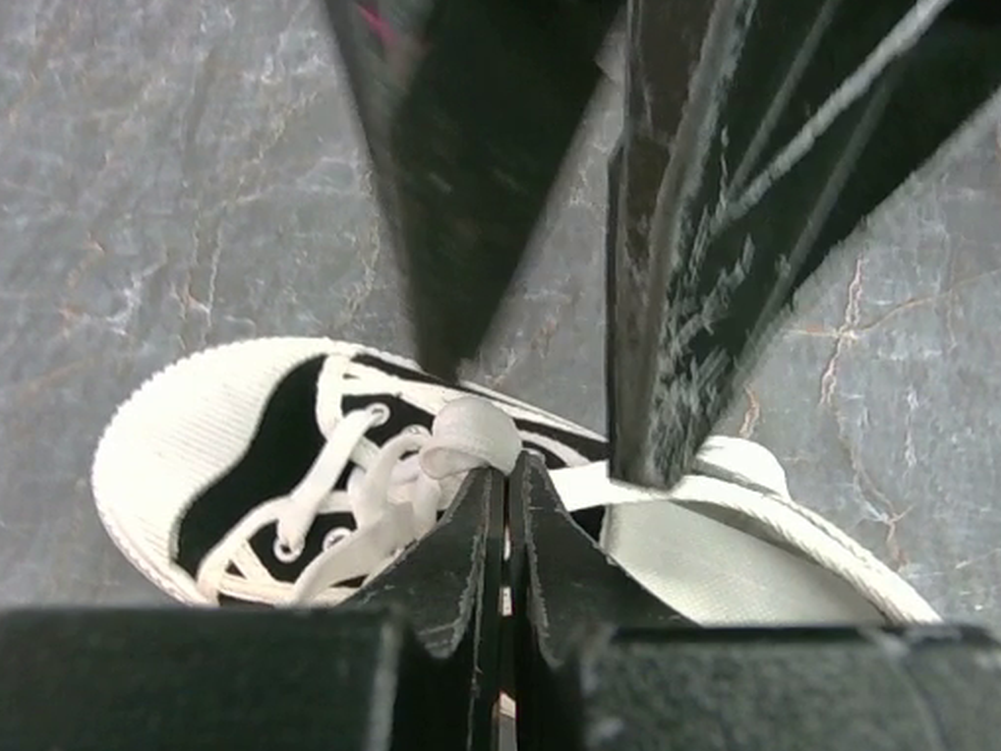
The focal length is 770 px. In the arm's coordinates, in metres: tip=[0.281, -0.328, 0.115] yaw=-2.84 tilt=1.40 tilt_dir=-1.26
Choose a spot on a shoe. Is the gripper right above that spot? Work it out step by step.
Shoe: at (268, 472)
Spot straight below the gripper: (535, 603)
Gap right in the image ≈ -0.073 m
Gap up in the image ≈ 0.027 m
Image right, in the arm's axes = (cos(yaw), sin(yaw)) = (cos(-2.84), sin(-2.84)) = (-0.955, -0.297)
Image up, in the arm's axes = (-sin(yaw), cos(yaw)) = (0.297, -0.955)
Move = gap right × image right + gap up × image up = -0.073 × (-0.955, -0.297) + 0.027 × (0.297, -0.955) = (0.078, -0.004) m
New position = tip + move = (0.281, -0.328) + (0.078, -0.004) = (0.359, -0.332) m
Distance to move = √(0.078² + (-0.004)²) = 0.078 m
Lined up (within 0.02 m)? 0.078 ≥ 0.02, so no
